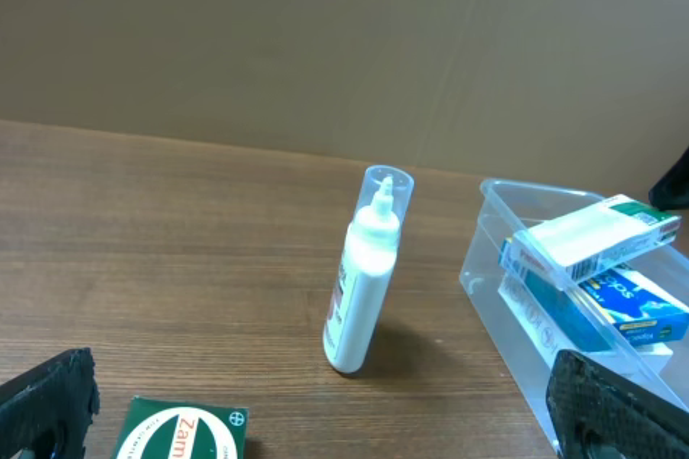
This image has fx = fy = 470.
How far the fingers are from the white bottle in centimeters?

The white bottle sits 18.3 cm from the gripper's fingertips.

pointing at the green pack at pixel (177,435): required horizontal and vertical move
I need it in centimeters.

Depth aside, aligning with the green pack at pixel (177,435) needs a move of 7.1 cm to the left and 12.8 cm down.

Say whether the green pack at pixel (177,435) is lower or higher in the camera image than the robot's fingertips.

In the camera image, the green pack at pixel (177,435) appears lower than the robot's fingertips.

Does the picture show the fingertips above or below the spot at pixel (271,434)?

The fingertips appear above the spot at pixel (271,434) in the picture.

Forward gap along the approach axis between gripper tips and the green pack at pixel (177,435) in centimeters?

Along where the gripper points, the separation between its tips and the green pack at pixel (177,435) is 8.4 cm.

